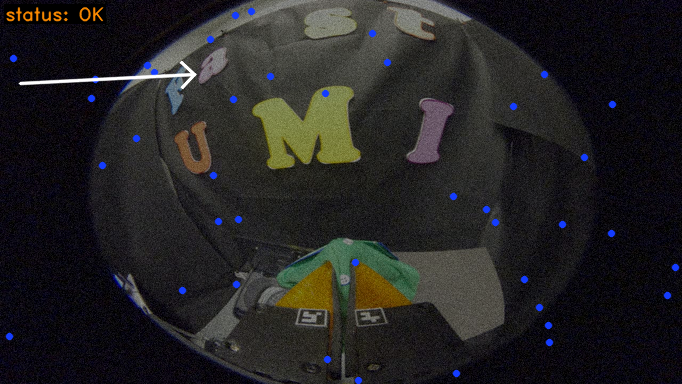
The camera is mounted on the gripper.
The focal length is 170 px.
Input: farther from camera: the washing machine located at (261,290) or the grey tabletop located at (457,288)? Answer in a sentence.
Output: Of the washing machine located at (261,290) and the grey tabletop located at (457,288), the more remote from the camera is the washing machine.
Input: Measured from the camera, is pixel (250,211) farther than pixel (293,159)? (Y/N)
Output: Y
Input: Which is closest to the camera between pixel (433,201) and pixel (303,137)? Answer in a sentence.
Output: In the comparison between pixel (433,201) and pixel (303,137), the closer to the camera is pixel (303,137).
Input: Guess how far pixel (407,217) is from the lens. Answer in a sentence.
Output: Along the camera's viewing axis, pixel (407,217) is 28.5 inches out.
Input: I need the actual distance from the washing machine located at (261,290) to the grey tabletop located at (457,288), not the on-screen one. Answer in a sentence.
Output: The distance from the washing machine located at (261,290) to the grey tabletop located at (457,288) is 26.1 inches.
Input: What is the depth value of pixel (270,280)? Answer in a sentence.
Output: The z-distance from the camera to pixel (270,280) is 20.6 inches.
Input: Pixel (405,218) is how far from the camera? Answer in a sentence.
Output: The distance from the camera to pixel (405,218) comes out to 28.6 inches.
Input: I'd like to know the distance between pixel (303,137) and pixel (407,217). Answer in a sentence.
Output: Measured point to point, pixel (303,137) and pixel (407,217) are 22.4 inches apart.
